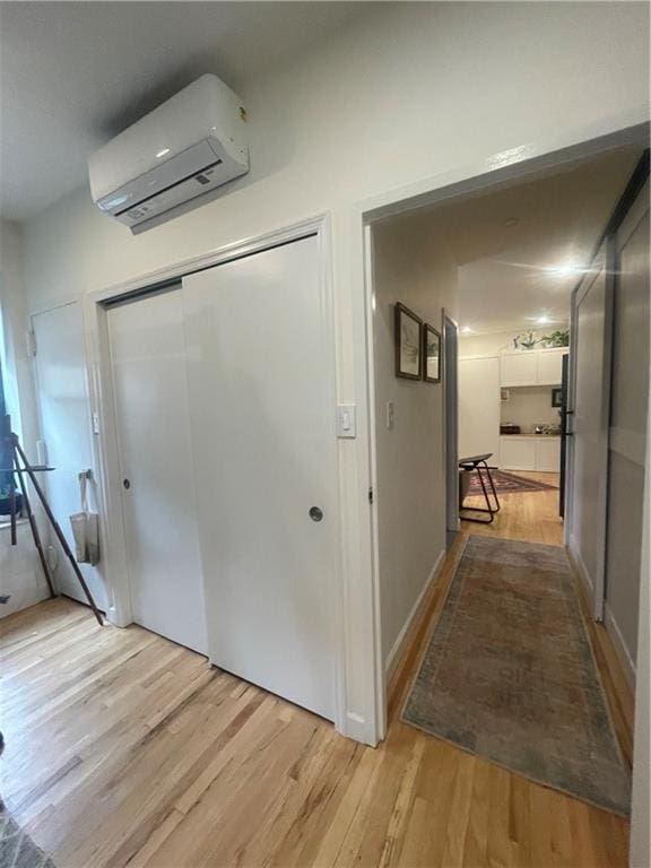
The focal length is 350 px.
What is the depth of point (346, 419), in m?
1.26
